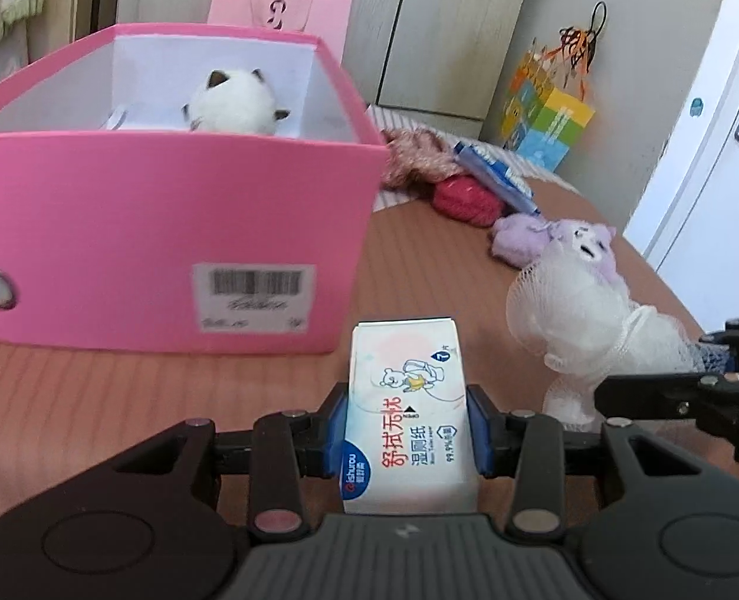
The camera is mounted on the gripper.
<question>Tell me which of the pink box seen at (152, 246) and the colourful bag seen at (553, 122) sits nearer to the lens.</question>
<answer>The pink box</answer>
<question>Tell me which of the white plush seen at (235, 105) and the spot at (660, 128) sits nearer to the lens.</question>
<answer>The white plush seen at (235, 105)</answer>
<question>Tell me which of the spot at (355, 80) and the spot at (407, 176) sits nearer to the lens.</question>
<answer>The spot at (407, 176)</answer>
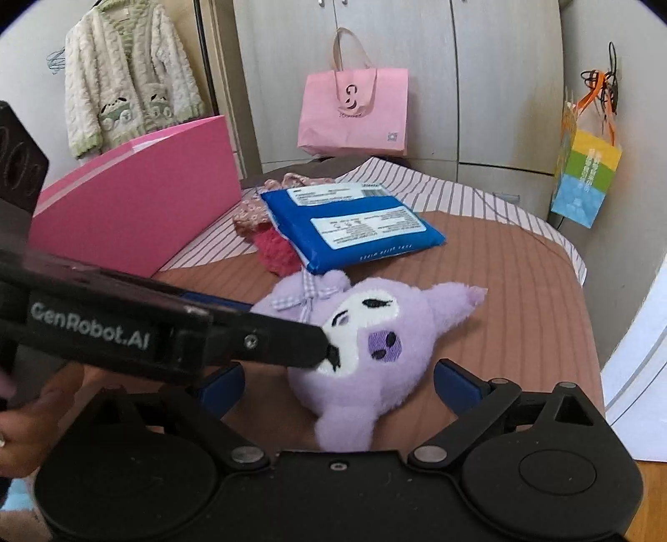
<question>Tell me which of the spot at (405, 382) and the pink box seen at (138, 209) sits nearer to the lens.</question>
<answer>The spot at (405, 382)</answer>
<question>Tell me which of the spot at (419, 224) and the spot at (497, 291) sits nearer to the lens.</question>
<answer>The spot at (497, 291)</answer>
<question>Tell me which of the spot at (267, 372) and the spot at (206, 130) sits nearer to the lens.</question>
<answer>The spot at (267, 372)</answer>
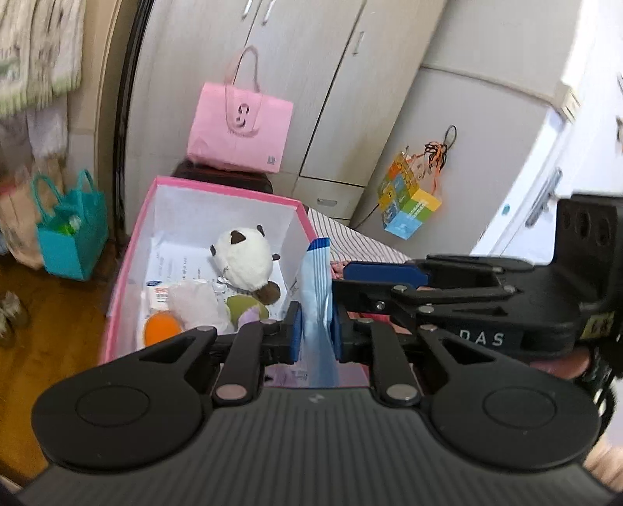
<question>Tell me which of the pink cardboard box seen at (218, 195) and the blue-and-white soft plastic wipes pack seen at (320, 308) sits nearer to the lens.</question>
<answer>The blue-and-white soft plastic wipes pack</answer>
<question>Tell me which of the spot at (543, 177) and the spot at (293, 357) sits nearer to the lens.</question>
<answer>The spot at (293, 357)</answer>
<question>Tell me which of the spot at (535, 99) and the spot at (305, 136) sits nearer to the lens.</question>
<answer>The spot at (535, 99)</answer>
